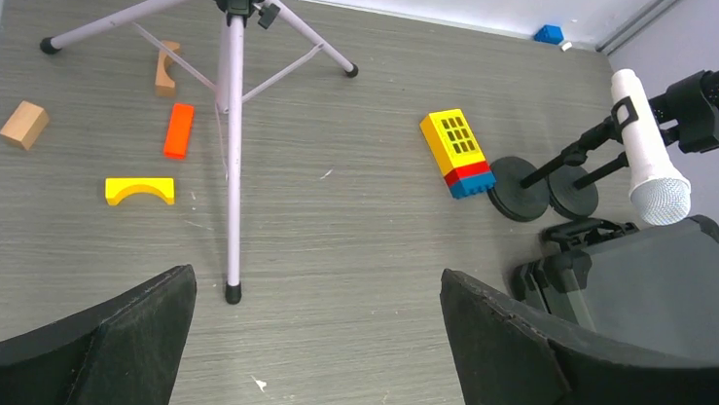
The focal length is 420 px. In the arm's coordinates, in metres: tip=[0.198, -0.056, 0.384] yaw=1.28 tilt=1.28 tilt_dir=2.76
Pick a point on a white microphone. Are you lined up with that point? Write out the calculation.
White microphone: pixel (660, 187)
Going straight down, the gripper lands at: (230, 357)
Offset right in the picture: about 0.384 m
Offset up in the picture: about 0.147 m
Picture right, in the arm's axes = (cos(yaw), sin(yaw)) = (cos(1.28), sin(1.28)) = (0.287, 0.958)
Picture up, in the arm's axes = (-sin(yaw), cos(yaw)) = (-0.958, 0.287)
Move = offset right * picture right + offset up * picture up = 0.384 * (0.287, 0.958) + 0.147 * (-0.958, 0.287) = (-0.031, 0.410) m
Goal = tip + move = (0.198, -0.056) + (-0.031, 0.410) = (0.167, 0.354) m
Distance to move = sqrt((-0.031)^2 + 0.410^2) = 0.411 m
Lined up (within 0.02 m)? 0.411 >= 0.02, so no
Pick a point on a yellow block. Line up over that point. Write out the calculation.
Yellow block: pixel (122, 186)
Going straight down, the gripper lands at: (230, 357)
Offset right in the picture: about -0.142 m
Offset up in the picture: about 0.186 m
Picture right, in the arm's axes = (cos(yaw), sin(yaw)) = (cos(1.28), sin(1.28)) = (0.287, 0.958)
Picture up, in the arm's axes = (-sin(yaw), cos(yaw)) = (-0.958, 0.287)
Move = offset right * picture right + offset up * picture up = -0.142 * (0.287, 0.958) + 0.186 * (-0.958, 0.287) = (-0.219, -0.083) m
Goal = tip + move = (0.198, -0.056) + (-0.219, -0.083) = (-0.021, -0.139) m
Distance to move = sqrt((-0.219)^2 + (-0.083)^2) = 0.234 m
Already lined up (within 0.02 m)? 0.234 >= 0.02, so no
